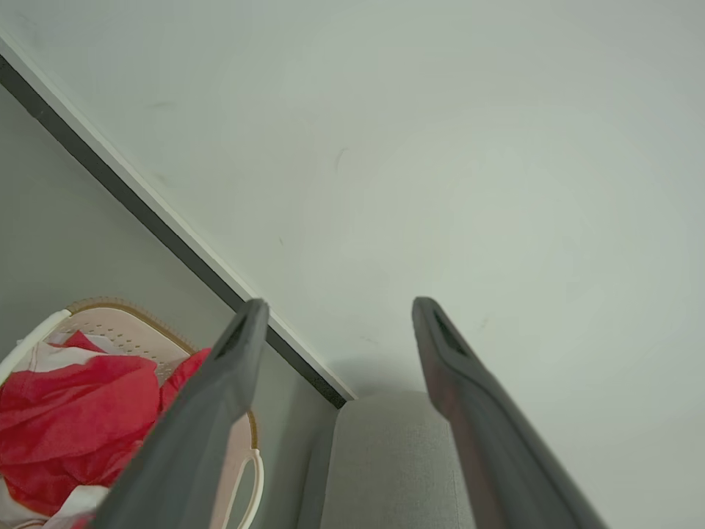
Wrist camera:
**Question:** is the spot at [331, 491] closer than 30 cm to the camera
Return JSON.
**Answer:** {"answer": false}

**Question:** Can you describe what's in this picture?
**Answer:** Two dark grey gripper fingers reach in from the bottom edge toward a pale wall, with a light-coloured basket of red and white cloth on the left and a grey fabric-covered piece at the bottom between the fingers.

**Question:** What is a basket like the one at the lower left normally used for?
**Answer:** It is normally used for holding or carrying things such as laundry.

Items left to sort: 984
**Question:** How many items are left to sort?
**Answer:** 984 items

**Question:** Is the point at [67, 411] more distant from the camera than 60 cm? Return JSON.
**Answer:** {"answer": false}

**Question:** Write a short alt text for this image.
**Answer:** A gripper's two grey fingers in front of a plain pale wall, with a basket of red and white fabric at the lower left.

